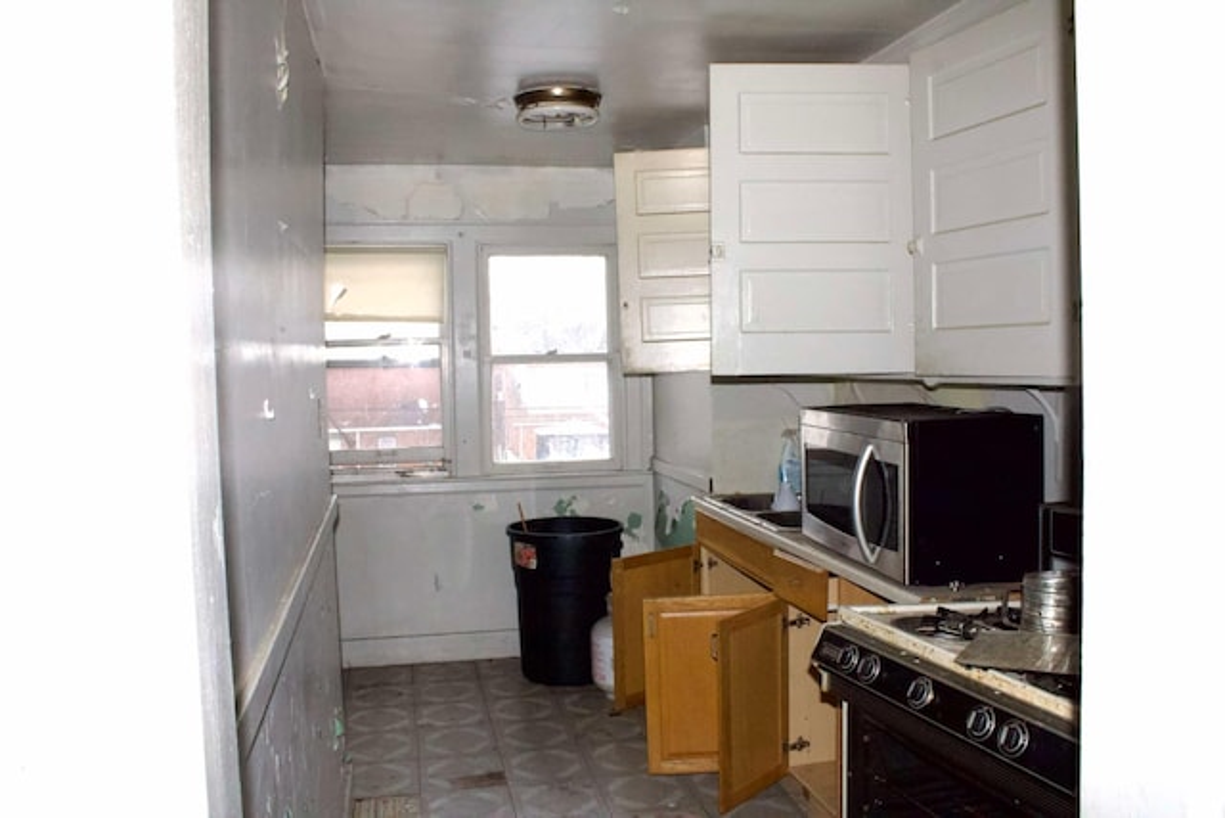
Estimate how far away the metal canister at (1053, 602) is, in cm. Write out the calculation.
Edges: (1049, 570), (1049, 633)
Physical size ≈ 11.3 cm
Size in pixels = 633 - 570 = 63 px
Focal length ≈ 1060 px
Distance from the camera = focal length * physical size / size in pixels = 1060 * 11.3 / 63 = 190.1 cm
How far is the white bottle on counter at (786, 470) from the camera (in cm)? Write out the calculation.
Edges: (795, 429), (785, 511)
Physical size ≈ 29.8 cm
Size in pixels = sqrt((795 - 785)^2 + (511 - 429)^2) = 83 px
Distance from the camera = focal length * physical size / size in pixels = 1060 * 29.8 / 83 = 380.6 cm
